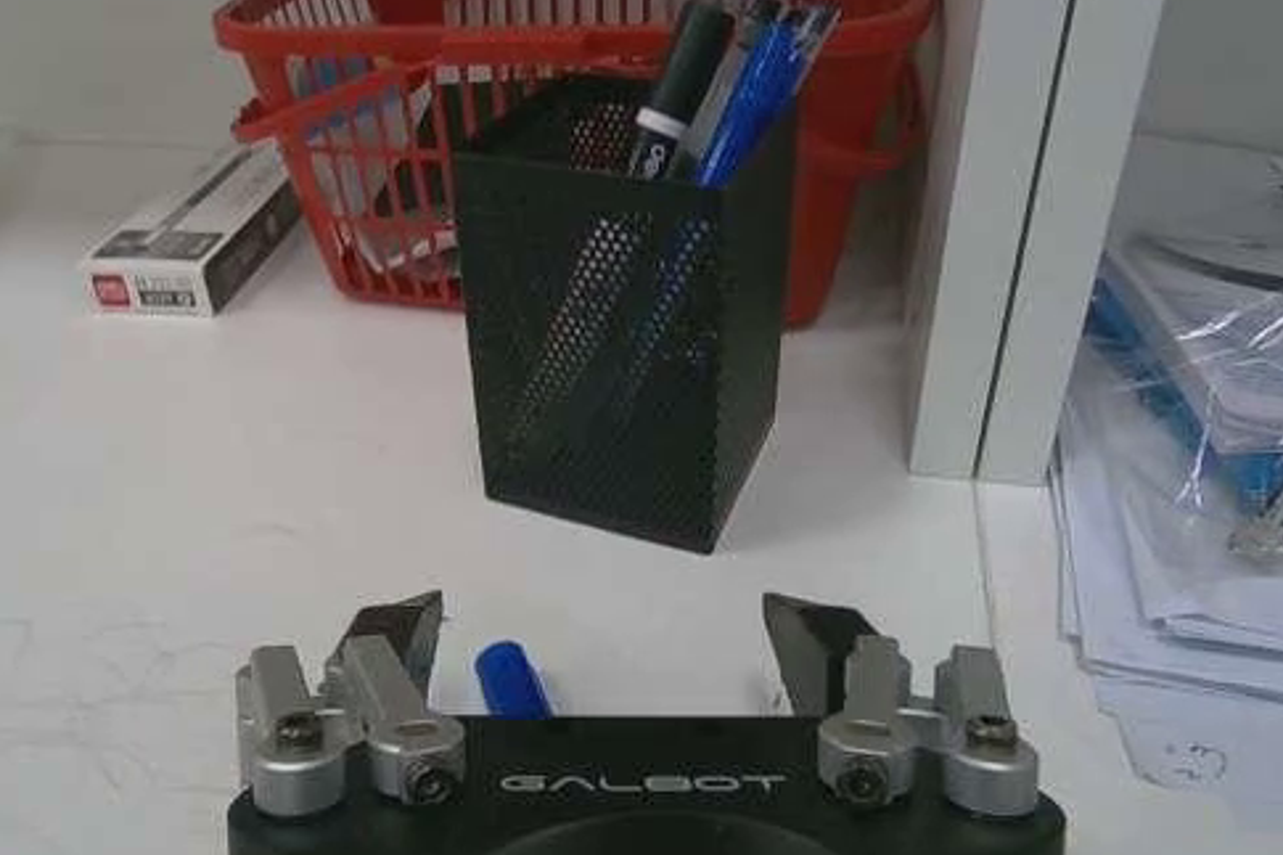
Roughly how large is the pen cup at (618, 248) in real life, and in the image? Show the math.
Actual span ≈ 12.8 cm
Edges: (596, 524), (632, 83)
Span in pixels = √((632 − 596)² + (524 − 83)²) = 442 px
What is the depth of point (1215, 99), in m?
0.453
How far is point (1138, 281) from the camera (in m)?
0.311
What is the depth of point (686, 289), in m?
0.247
